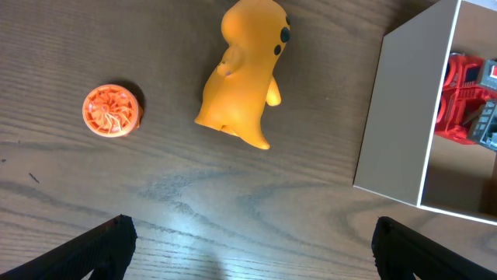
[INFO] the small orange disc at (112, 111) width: 5.2 centimeters
